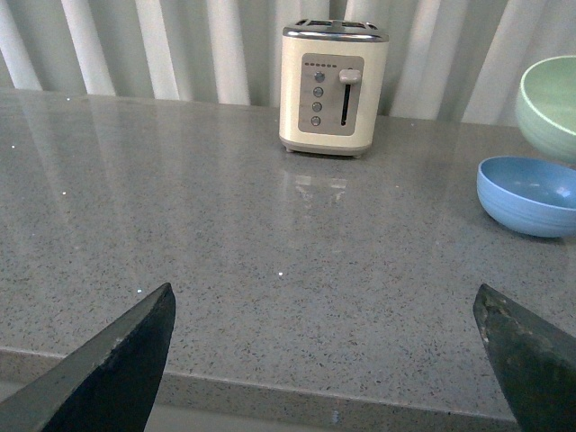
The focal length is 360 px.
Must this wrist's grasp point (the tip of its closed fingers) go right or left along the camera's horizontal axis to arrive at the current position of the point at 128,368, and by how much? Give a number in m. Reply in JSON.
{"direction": "left", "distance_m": 0.043}

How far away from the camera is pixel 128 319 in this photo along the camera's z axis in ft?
0.266

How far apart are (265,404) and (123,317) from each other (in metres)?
0.192

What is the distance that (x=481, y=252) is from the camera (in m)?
0.371

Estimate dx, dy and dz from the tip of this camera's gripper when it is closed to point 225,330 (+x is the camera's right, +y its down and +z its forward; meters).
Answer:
(-0.057, 0.062, 0.173)

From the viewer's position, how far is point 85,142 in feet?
1.967

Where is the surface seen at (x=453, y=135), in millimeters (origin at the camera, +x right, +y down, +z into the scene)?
(326, -169, 703)

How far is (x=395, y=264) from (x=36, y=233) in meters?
0.371

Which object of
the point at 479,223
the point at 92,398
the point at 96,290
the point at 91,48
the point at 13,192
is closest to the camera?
the point at 92,398

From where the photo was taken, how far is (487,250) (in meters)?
0.374

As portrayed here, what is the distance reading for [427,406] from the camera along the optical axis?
0.228 m

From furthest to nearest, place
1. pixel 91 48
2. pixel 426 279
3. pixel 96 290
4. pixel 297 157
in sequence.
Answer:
pixel 91 48 → pixel 297 157 → pixel 426 279 → pixel 96 290

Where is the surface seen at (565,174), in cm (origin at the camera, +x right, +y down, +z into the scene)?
(33.0, -5.6, 42.3)

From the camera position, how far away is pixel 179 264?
13.34 inches

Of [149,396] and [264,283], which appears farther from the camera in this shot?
[264,283]

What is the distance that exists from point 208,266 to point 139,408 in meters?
0.260

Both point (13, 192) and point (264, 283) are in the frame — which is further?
point (13, 192)

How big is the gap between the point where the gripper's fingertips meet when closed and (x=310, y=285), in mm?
222

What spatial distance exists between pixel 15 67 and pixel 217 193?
736 millimetres

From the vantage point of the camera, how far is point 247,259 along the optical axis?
349 mm

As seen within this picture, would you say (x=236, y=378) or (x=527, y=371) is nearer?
(x=527, y=371)

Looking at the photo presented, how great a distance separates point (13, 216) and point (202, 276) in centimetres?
24.9

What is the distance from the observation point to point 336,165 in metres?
0.552

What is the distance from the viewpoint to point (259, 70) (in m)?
0.785

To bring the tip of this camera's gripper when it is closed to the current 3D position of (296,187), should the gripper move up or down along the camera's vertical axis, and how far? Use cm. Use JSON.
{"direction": "up", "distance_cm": 6.6}

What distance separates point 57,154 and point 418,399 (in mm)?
591

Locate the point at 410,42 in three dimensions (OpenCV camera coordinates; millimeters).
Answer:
(241, -350, 699)
